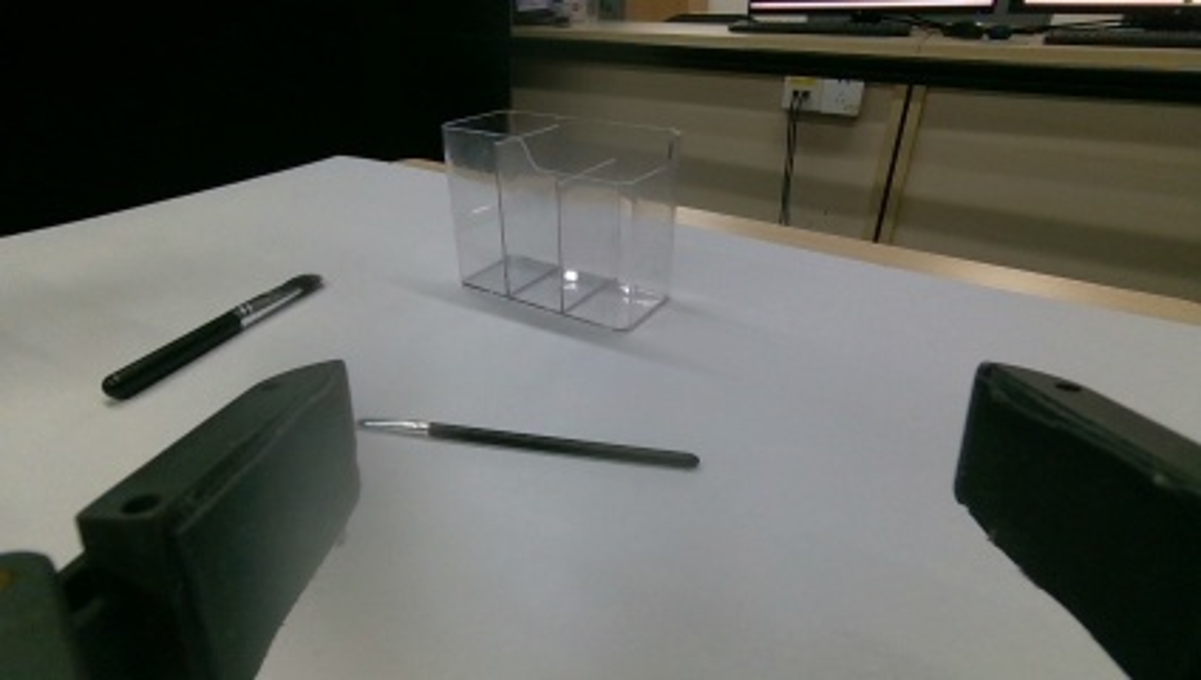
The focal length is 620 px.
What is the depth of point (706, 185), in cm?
161.1
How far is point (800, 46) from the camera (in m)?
1.063
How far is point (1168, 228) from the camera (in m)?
1.180
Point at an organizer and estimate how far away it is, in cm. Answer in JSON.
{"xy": [562, 179], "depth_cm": 31.7}
